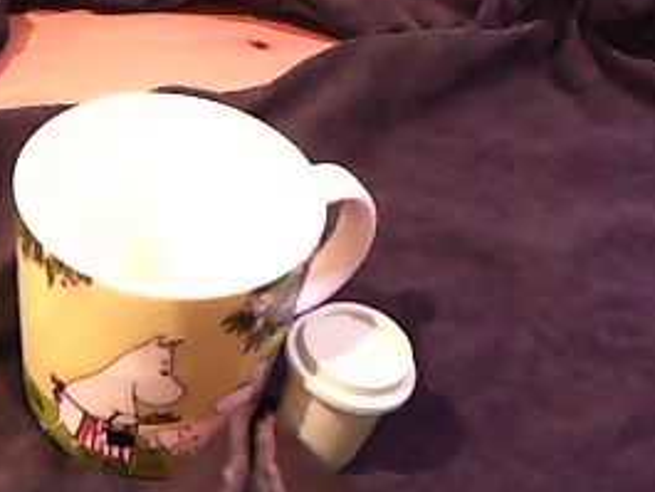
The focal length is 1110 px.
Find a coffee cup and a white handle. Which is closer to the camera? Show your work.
Coffee cup: at (238, 258), depth ≈ 29.1 cm
White handle: at (342, 253), depth ≈ 34.8 cm
Depths: 29.1 < 34.8
Closer to the camera: coffee cup
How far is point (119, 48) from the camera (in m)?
0.496
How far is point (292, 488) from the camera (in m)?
0.108
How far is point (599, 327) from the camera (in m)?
0.381
